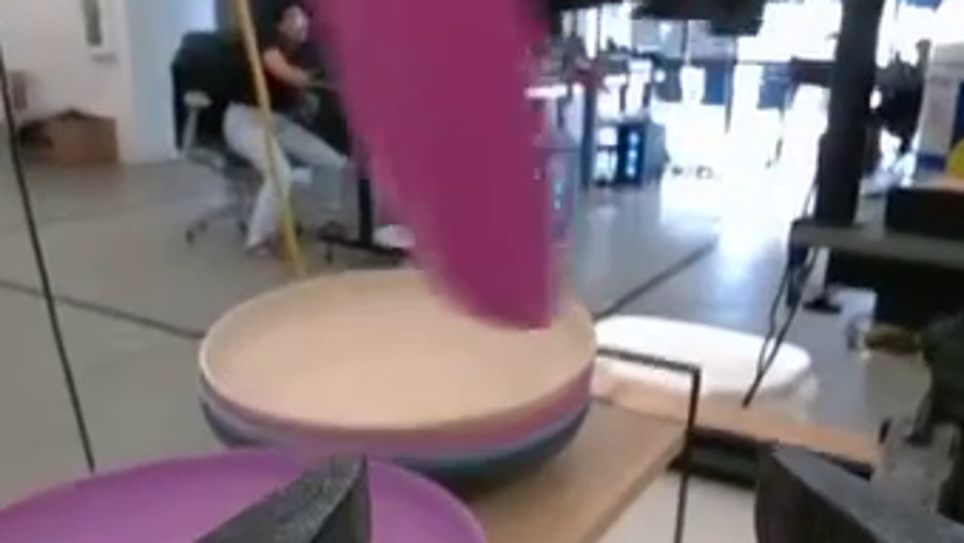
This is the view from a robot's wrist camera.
- would 900 millimetres of forward travel leave the gripper short of the beige plate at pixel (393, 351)
(Y/N)
- N
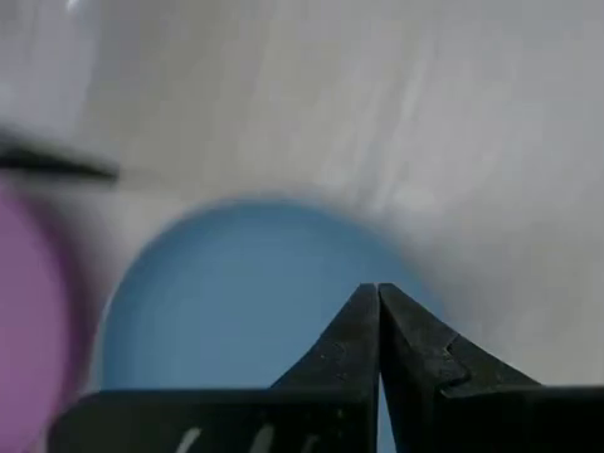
- would 200 millimetres of forward travel leave the gripper short of the blue plate at pixel (240, 296)
(Y/N)
- N
